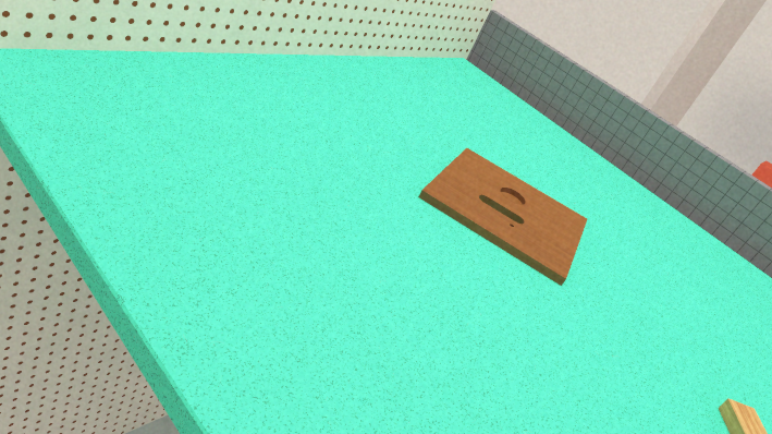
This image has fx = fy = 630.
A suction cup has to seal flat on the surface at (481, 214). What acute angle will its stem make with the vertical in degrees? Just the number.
0
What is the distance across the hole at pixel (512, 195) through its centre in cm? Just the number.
3.8
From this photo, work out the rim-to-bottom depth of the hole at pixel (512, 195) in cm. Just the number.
0.8
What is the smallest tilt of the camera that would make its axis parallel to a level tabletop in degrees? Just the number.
32
